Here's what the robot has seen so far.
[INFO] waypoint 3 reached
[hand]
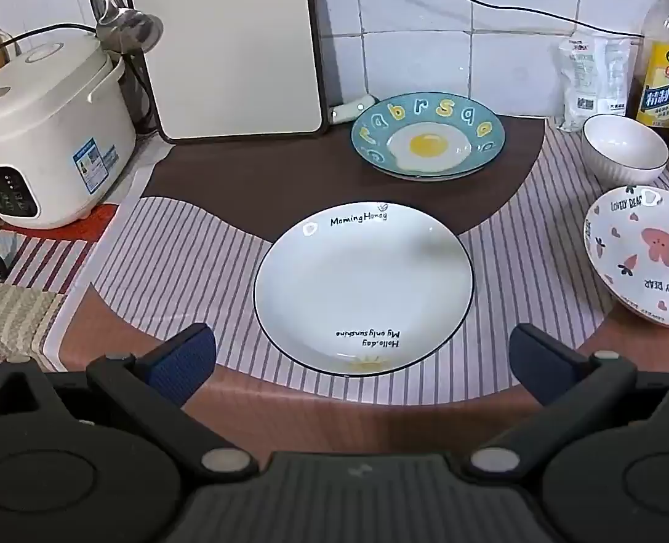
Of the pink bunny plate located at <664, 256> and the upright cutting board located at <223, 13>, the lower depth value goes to the pink bunny plate.
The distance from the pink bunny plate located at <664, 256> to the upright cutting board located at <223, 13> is 0.63 meters.
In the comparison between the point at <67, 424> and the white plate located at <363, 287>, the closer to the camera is the point at <67, 424>.
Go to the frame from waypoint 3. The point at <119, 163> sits 0.64 meters from the camera.
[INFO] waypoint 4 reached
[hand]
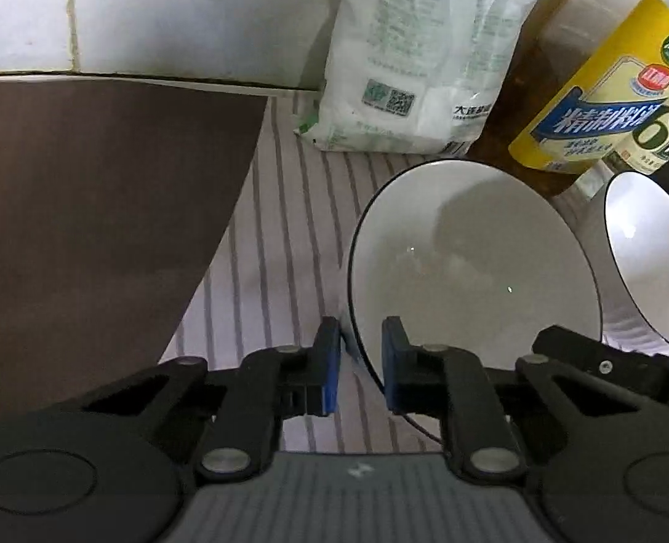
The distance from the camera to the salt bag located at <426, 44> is 0.19 meters.
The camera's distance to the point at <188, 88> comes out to 0.24 meters.
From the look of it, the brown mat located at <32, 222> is 0.18 meters from the camera.
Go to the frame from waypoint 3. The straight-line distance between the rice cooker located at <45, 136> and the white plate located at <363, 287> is 0.44 meters.
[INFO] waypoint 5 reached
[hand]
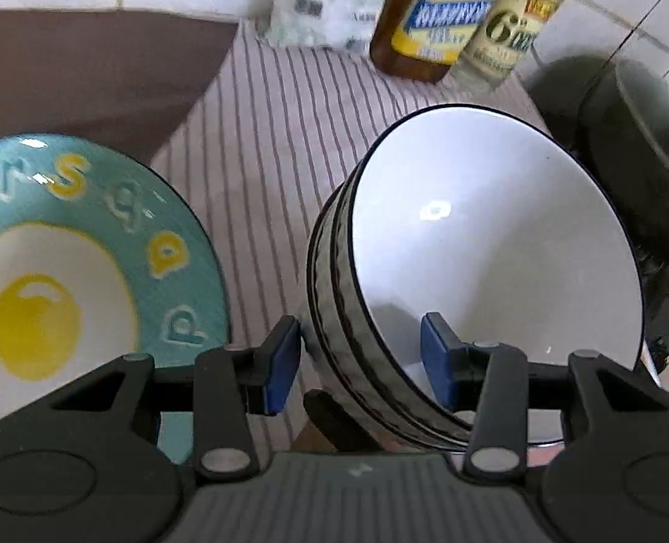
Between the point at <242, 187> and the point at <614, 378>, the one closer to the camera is the point at <614, 378>.
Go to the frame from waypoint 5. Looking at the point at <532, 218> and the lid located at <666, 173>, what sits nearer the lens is the point at <532, 218>.
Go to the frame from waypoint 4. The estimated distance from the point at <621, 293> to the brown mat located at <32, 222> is 0.29 meters.
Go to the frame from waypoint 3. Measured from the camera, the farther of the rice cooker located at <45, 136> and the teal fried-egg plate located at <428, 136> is the teal fried-egg plate.
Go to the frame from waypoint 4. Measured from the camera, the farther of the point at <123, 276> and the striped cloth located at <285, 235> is the striped cloth located at <285, 235>.
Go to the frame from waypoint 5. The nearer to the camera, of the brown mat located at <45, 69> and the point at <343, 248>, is the point at <343, 248>.
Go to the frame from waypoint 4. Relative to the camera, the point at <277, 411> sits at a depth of 0.08 meters.
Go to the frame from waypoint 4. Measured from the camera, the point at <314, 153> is 0.25 meters away.
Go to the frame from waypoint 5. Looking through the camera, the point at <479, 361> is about 0.11 meters away.
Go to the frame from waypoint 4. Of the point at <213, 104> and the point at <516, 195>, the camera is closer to the point at <516, 195>.
